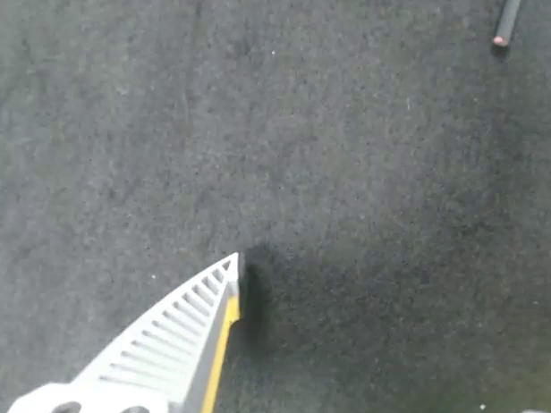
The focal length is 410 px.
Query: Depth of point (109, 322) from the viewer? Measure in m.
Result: 0.140 m from the camera.
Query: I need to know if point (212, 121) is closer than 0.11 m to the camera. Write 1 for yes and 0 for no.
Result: 0
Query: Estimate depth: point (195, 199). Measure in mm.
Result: Estimated at 140 mm.
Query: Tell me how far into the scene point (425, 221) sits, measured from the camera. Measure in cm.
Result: Its depth is about 14.0 cm.
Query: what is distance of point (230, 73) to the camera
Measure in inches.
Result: Close to 5.5 in.
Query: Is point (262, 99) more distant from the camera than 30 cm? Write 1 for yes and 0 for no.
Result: 0
